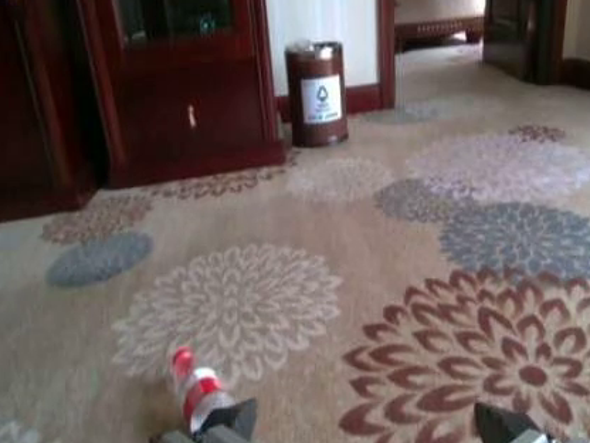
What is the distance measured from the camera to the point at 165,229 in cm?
130.3

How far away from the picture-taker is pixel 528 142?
152.0cm

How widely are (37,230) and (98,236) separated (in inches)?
9.12

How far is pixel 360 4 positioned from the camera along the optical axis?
205.9cm

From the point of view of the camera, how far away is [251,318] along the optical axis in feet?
2.910

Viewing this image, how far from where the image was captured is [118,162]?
1.634 m

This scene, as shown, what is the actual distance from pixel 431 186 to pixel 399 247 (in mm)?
338

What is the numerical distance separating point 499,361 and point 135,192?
1265 mm

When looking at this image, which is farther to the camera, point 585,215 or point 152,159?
point 152,159

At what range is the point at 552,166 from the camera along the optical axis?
1.314m

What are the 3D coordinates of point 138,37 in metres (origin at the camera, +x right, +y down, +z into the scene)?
(-0.493, -0.436, 1.557)

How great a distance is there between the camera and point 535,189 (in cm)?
119.9

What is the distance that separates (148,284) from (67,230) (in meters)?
0.468

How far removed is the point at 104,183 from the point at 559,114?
1730 millimetres

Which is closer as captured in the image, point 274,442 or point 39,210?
point 274,442

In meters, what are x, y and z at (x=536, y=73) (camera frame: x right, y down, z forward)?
(1.243, -0.573, 2.281)

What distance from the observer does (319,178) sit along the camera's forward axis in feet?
4.864

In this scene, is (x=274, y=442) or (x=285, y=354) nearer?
(x=274, y=442)

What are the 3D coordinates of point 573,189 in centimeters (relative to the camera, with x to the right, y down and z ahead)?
(74.8, -6.6, 116.7)

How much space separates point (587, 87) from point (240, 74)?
5.388 feet

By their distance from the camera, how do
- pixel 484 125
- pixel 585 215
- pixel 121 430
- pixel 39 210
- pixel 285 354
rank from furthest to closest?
pixel 484 125 > pixel 39 210 > pixel 585 215 > pixel 285 354 > pixel 121 430

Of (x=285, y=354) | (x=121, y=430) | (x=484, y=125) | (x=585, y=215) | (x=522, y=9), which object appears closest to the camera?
(x=121, y=430)

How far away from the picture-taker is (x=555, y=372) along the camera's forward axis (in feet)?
2.126
